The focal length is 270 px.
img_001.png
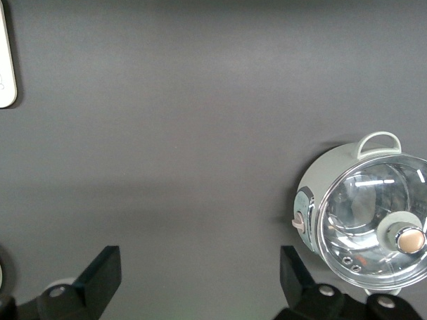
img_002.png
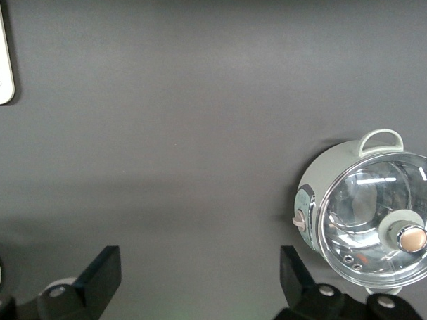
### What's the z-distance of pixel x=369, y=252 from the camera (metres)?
about 0.46 meters

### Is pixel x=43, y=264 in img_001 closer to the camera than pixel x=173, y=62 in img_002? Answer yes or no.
no

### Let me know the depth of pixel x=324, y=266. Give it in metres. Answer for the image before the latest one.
about 0.62 meters

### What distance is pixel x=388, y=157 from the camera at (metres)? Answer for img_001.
about 0.43 meters

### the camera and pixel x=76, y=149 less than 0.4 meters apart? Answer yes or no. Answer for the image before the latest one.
no

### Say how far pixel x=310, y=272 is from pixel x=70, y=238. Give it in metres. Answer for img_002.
about 0.55 meters

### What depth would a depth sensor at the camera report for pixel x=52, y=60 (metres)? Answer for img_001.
about 0.54 meters

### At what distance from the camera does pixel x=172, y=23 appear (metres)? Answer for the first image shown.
about 0.52 meters

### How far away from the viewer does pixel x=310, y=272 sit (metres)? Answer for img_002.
about 0.62 meters

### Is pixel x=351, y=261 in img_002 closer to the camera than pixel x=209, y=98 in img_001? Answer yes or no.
yes

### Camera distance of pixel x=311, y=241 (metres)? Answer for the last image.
about 0.49 meters

